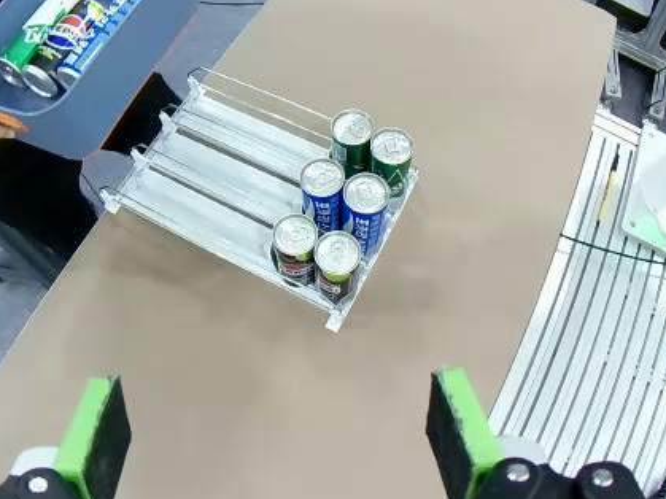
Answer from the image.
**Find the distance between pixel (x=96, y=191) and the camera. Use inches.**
71.6 in

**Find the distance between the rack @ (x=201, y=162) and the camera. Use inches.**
31.8 in

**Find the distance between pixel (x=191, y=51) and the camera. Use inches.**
81.2 in

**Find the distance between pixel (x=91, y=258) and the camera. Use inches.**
29.7 in

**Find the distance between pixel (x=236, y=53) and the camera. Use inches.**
35.1 in

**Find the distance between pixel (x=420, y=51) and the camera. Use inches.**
35.1 in

